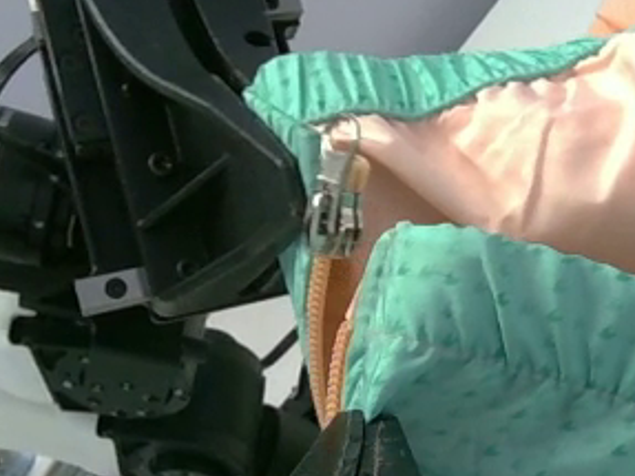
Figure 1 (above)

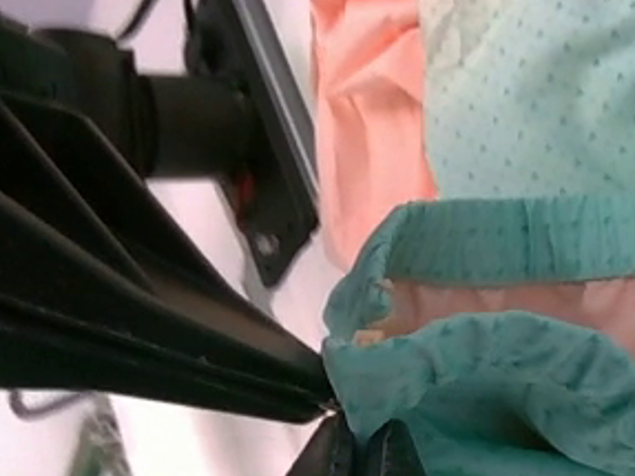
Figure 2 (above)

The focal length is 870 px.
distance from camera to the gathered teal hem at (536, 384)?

0.149 meters

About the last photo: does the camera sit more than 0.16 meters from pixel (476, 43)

Yes

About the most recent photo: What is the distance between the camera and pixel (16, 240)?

0.132 meters

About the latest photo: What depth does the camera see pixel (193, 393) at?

0.151 meters

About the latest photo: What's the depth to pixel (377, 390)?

0.139 meters

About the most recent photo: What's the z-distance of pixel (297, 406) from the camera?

0.161 meters

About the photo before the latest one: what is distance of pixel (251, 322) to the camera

0.752 meters

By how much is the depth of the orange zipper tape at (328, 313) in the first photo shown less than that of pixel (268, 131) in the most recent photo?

0.338 meters

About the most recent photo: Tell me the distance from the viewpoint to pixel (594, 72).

0.254 meters

